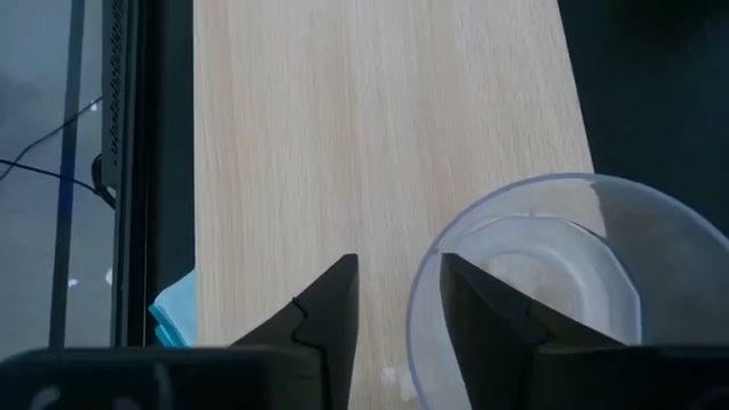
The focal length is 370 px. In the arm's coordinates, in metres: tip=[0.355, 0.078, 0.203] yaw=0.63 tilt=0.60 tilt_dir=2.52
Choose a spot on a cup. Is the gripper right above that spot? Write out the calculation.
Cup: pixel (547, 273)
Where the gripper would land: (417, 278)
Error right in the picture ≈ 0.054 m
Error up in the picture ≈ 0.001 m
Picture right, in the arm's axes = (cos(yaw), sin(yaw)) = (cos(0.63), sin(0.63)) = (0.808, 0.589)
Picture up, in the arm's axes = (-sin(yaw), cos(yaw)) = (-0.589, 0.808)
Move = error right · picture right + error up · picture up = 0.054 · (0.808, 0.589) + 0.001 · (-0.589, 0.808) = (0.043, 0.033) m
Target = tip + move = (0.355, 0.078) + (0.043, 0.033) = (0.398, 0.111) m
Length of the move = √(0.043² + 0.033²) = 0.054 m
Lined up (within 0.02 m)? 0.054 ≥ 0.02, so no
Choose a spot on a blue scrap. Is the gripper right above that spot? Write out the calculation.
Blue scrap: pixel (177, 313)
Where the gripper would land: (417, 278)
Error right in the picture ≈ -0.218 m
Error up in the picture ≈ -0.026 m
Picture right, in the arm's axes = (cos(yaw), sin(yaw)) = (cos(0.63), sin(0.63)) = (0.808, 0.589)
Picture up, in the arm's axes = (-sin(yaw), cos(yaw)) = (-0.589, 0.808)
Move = error right · picture right + error up · picture up = -0.218 · (0.808, 0.589) + (-0.026) · (-0.589, 0.808) = (-0.161, -0.149) m
Target = tip + move = (0.355, 0.078) + (-0.161, -0.149) = (0.194, -0.071) m
Length of the move = √((-0.161)² + (-0.149)²) = 0.219 m
Lined up (within 0.02 m)? 0.219 ≥ 0.02, so no
